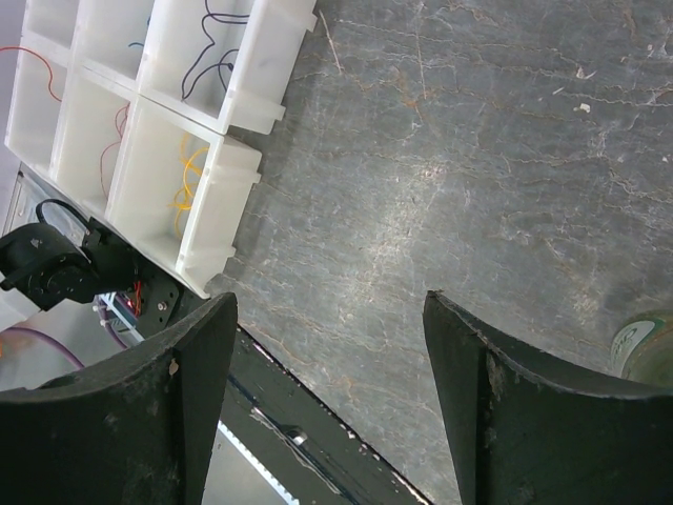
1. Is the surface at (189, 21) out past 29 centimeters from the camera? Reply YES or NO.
YES
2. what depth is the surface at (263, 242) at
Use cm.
It's 45.0 centimeters away.
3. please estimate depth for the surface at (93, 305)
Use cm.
Roughly 60.3 centimeters from the viewpoint.
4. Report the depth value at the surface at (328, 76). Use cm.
39.8 centimeters, roughly.
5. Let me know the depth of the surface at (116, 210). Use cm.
It's roughly 44.2 centimeters from the lens.
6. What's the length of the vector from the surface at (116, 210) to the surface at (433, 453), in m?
Approximately 0.406 meters.
